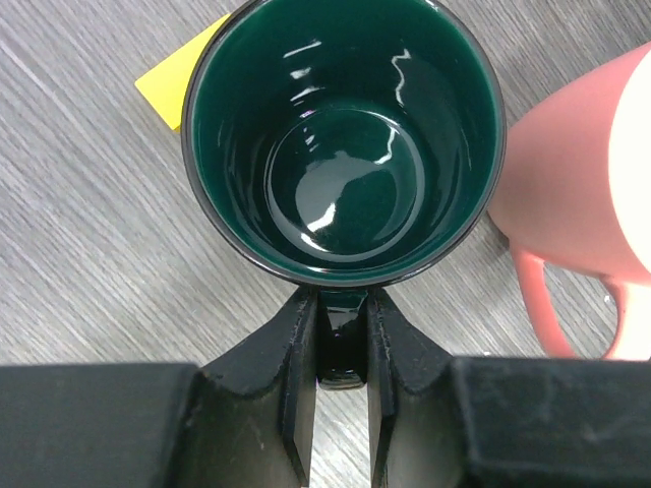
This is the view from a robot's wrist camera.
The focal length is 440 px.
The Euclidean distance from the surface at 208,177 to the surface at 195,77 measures 1 in.
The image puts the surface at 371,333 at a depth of 4 in.
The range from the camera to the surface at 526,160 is 6 in.
